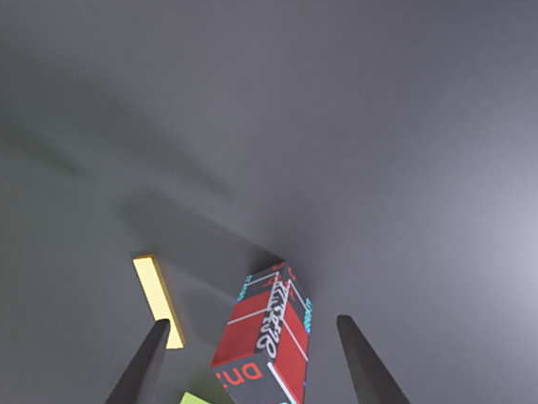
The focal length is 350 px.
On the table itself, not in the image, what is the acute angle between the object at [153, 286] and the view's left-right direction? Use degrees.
77
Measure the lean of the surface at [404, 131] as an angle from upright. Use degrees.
90
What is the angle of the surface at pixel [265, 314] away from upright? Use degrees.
0
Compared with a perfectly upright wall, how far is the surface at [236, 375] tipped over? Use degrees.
90
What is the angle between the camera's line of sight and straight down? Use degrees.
20
